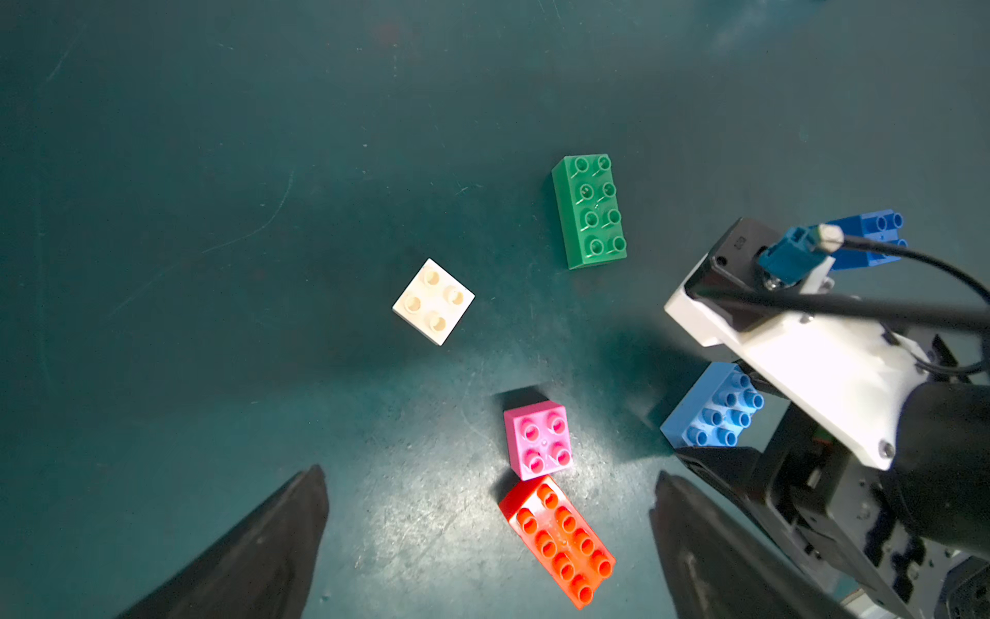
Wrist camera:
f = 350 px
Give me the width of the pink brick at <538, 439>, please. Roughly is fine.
The breadth of the pink brick at <538, 439> is about 0.04 m.
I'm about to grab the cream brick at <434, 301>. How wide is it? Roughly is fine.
The cream brick at <434, 301> is roughly 0.03 m across.
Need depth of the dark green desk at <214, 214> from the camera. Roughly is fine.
The dark green desk sits 0.18 m from the camera.
